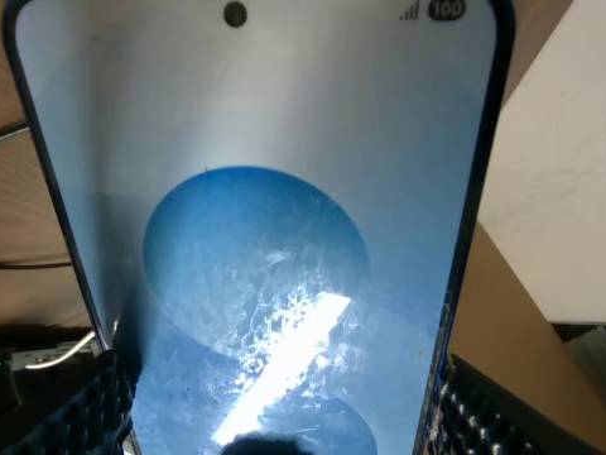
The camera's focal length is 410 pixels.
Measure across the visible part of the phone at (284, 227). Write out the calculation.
Actual span ≈ 8.2 cm
Opposite edges: (62, 227), (472, 227)
Apparent span = 472 − 62 = 410 px
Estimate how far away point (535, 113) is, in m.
0.551
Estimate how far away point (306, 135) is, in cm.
7.3
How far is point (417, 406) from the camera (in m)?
0.092
